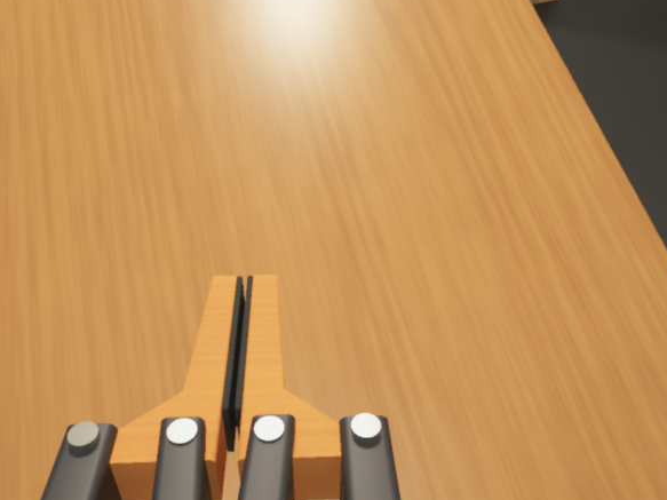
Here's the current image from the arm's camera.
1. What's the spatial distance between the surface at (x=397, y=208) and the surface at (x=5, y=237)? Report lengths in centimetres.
~20.3cm
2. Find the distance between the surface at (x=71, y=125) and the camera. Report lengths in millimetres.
Close to 352mm.
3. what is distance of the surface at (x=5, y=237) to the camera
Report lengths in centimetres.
31.9cm or so.
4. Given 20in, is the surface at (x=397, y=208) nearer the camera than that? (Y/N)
Y
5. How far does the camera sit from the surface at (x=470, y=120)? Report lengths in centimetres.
About 35.2cm.
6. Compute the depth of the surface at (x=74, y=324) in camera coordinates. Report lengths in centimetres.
I'd estimate 29.8cm.
